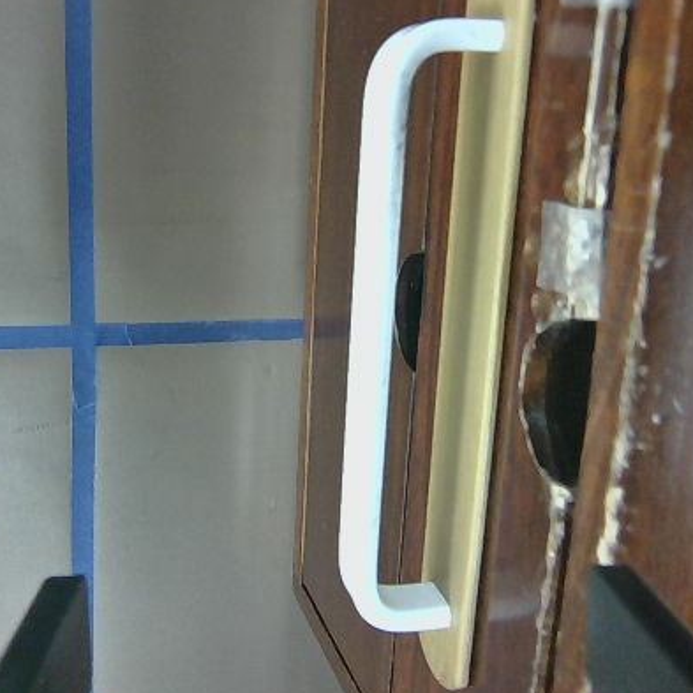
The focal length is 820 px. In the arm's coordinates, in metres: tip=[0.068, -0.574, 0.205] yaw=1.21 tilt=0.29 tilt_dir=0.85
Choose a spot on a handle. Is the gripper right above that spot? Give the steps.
Handle: pixel (441, 602)
Spot straight below the gripper: (168, 329)
Gap right in the picture ~ 0.053 m
Gap up in the picture ~ -0.046 m
Picture right, in the arm's axes = (cos(yaw), sin(yaw)) = (cos(1.21), sin(1.21)) = (0.353, 0.936)
Picture up, in the arm's axes = (-sin(yaw), cos(yaw)) = (-0.936, 0.353)
Move = gap right * picture right + gap up * picture up = 0.053 * (0.353, 0.936) + (-0.046) * (-0.936, 0.353) = (0.062, 0.033) m
Target = tip + move = (0.068, -0.574) + (0.062, 0.033) = (0.130, -0.541) m
Length of the move = sqrt(0.062**2 + 0.033**2) = 0.070 m
Lined up (within 0.02 m)? 0.070 >= 0.02, so no
